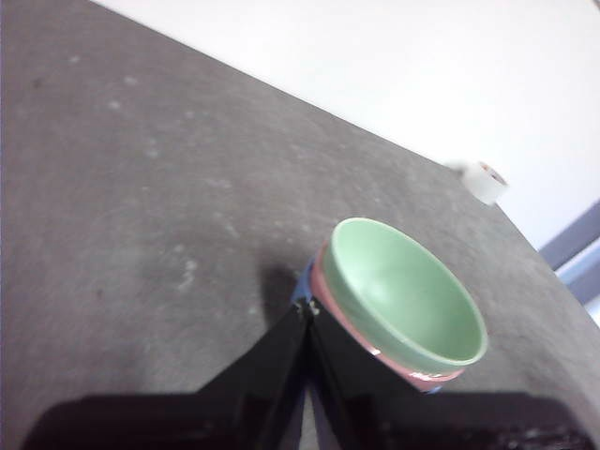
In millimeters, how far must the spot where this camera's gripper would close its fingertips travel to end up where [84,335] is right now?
221

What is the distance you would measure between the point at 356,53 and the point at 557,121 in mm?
648

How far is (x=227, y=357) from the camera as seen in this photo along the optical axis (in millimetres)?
339

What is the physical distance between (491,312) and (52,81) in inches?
26.26

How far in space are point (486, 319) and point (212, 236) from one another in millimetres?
440

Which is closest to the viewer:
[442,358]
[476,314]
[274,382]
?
[274,382]

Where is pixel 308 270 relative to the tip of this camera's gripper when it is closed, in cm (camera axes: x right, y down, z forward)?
(0.1, 0.9, 20.3)

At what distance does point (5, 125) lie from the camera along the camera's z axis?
0.380 metres

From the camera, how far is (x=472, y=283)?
70.2 centimetres

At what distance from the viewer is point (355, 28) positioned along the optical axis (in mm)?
807

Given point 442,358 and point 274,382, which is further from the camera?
point 442,358

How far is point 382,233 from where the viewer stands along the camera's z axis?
0.392 meters

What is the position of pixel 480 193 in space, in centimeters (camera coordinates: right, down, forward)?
(45.6, -8.4, 112.5)

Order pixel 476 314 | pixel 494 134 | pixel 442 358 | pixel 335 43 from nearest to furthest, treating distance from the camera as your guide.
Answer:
pixel 442 358
pixel 476 314
pixel 335 43
pixel 494 134

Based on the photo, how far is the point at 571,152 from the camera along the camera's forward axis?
1.264 meters

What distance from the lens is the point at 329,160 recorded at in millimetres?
737

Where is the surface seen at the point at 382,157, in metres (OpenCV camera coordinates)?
(0.160, -0.147, 0.908)

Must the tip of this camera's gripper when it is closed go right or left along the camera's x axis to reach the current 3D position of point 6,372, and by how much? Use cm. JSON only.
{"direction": "left", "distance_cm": 17.5}

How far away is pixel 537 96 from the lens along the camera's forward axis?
1.058 m

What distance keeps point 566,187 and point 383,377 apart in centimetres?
154.3

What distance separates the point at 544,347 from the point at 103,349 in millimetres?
655

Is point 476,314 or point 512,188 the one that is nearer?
point 476,314

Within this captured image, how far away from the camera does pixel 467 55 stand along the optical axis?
919 millimetres

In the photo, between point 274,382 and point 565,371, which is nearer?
point 274,382

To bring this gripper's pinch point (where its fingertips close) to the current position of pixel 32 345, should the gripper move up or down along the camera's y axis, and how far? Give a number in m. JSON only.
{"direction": "down", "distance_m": 0.048}

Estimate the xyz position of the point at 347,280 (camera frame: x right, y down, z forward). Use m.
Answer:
(0.026, 0.036, 0.276)

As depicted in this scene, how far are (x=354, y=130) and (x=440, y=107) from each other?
229 millimetres
